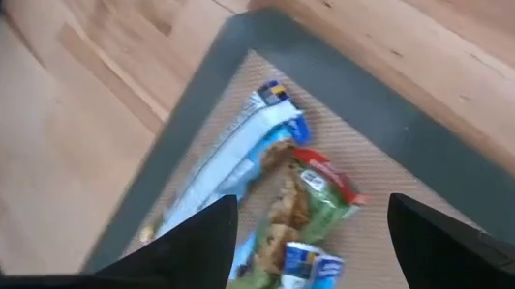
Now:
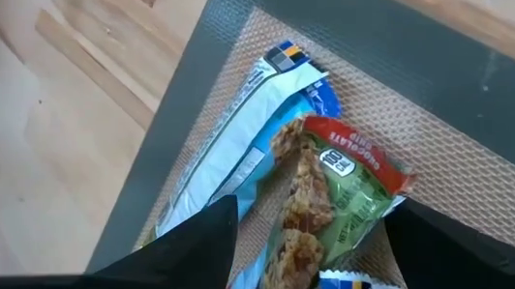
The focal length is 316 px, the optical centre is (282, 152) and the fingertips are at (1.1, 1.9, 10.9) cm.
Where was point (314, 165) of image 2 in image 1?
[297, 181]
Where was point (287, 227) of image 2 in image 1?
[275, 223]
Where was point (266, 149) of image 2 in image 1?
[255, 160]
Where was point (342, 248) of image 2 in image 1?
[314, 238]
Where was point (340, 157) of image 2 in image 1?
[315, 176]
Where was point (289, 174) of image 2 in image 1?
[270, 178]
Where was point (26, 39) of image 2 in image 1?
[47, 46]
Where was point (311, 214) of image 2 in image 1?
[294, 215]
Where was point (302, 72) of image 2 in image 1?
[284, 107]
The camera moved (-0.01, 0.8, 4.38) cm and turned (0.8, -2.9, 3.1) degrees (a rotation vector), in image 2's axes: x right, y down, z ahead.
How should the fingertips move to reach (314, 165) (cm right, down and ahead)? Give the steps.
Same point in image 1: (297, 181)
Lens distortion: too large to triangulate
Depth ≈ 9.5 cm
Right of the camera = (x − centre x) × depth ÷ focal length = (314 − 282) × 9.5 ÷ 316 = 1.0 cm
Down from the camera = (y − centre y) × depth ÷ focal length = (165 − 152) × 9.5 ÷ 316 = 0.4 cm
From the fingertips = (right, down, depth) − fingertips = (1.0, 0.4, 9.5) − (1.1, 1.9, 10.9) = (-0.1, -1.5, -1.4) cm
Would closing now pinch that exact spot? no
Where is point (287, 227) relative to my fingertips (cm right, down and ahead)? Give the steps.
Same point in image 1: (275, 223)
Lens distortion: small
Without the rotation = (275, 223) rotated by (-0.8, 2.9, -3.1) degrees = (295, 228)
Shift in x = 295 − 287 = 8 px, too small to triangulate
Depth ≈ 9.3 cm
Right of the camera = (x − centre x) × depth ÷ focal length = (287 − 282) × 9.3 ÷ 316 = 0.1 cm
Down from the camera = (y − centre y) × depth ÷ focal length = (227 − 152) × 9.3 ÷ 316 = 2.2 cm
From the fingertips = (right, down, depth) − fingertips = (0.1, 2.2, 9.3) − (1.1, 1.9, 10.9) = (-1.0, 0.3, -1.6) cm
Would closing now pinch that exact spot? yes
